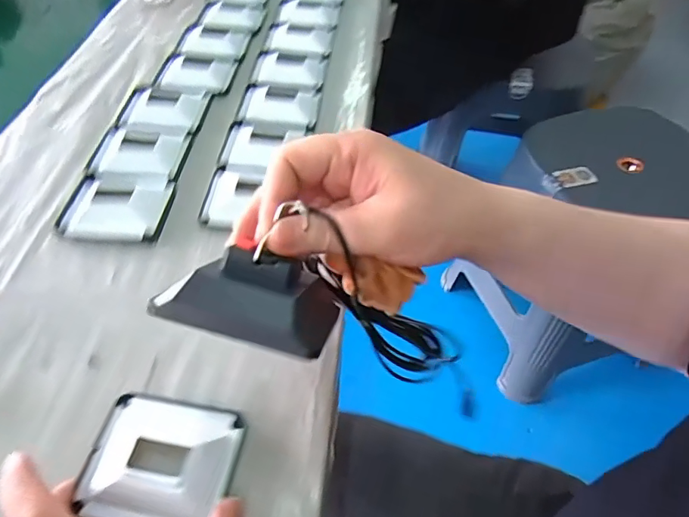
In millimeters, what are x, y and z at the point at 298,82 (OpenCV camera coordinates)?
(-49, -188, 504)

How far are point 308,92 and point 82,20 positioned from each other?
0.44m

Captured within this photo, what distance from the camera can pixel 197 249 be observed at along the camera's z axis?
0.37 metres

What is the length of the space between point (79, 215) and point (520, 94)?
0.97 metres

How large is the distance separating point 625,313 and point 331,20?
1.610 feet

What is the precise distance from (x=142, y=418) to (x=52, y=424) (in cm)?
5.4

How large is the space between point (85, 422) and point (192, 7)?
1.789ft

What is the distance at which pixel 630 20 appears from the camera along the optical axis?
1.85 m

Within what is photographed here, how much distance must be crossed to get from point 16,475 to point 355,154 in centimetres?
20.7

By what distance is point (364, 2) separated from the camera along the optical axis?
63.9 centimetres

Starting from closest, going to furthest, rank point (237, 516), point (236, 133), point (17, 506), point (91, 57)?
point (17, 506)
point (237, 516)
point (236, 133)
point (91, 57)

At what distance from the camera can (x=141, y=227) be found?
14.35 inches

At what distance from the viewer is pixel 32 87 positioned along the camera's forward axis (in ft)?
2.26

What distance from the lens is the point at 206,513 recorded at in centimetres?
25.0

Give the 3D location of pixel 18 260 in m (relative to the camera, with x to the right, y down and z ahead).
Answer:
(-0.241, 0.001, 0.349)

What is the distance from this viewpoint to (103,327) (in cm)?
32.3

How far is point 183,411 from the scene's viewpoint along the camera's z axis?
283mm

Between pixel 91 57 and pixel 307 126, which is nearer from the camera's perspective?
pixel 307 126

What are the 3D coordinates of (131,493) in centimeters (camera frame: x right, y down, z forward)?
(-11.1, 12.3, 24.9)

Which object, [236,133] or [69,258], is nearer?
[69,258]

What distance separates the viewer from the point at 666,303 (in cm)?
27.1

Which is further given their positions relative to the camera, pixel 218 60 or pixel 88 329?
pixel 218 60

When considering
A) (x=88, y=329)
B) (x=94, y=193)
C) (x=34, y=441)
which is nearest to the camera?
(x=34, y=441)
